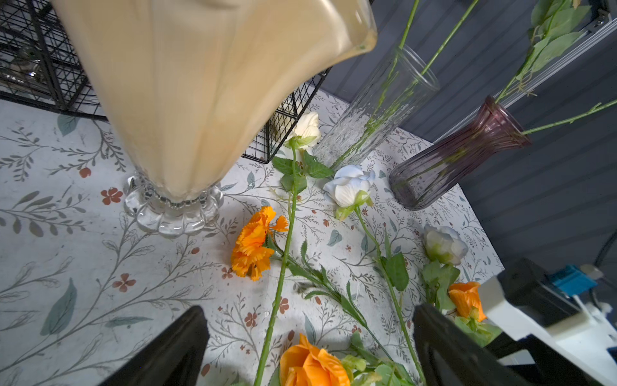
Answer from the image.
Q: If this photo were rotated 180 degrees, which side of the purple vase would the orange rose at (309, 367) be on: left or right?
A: Right.
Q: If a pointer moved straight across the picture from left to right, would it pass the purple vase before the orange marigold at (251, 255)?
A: No.
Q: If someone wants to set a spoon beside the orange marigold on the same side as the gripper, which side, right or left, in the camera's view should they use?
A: Right.
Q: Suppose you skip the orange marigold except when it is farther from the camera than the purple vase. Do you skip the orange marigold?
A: Yes.
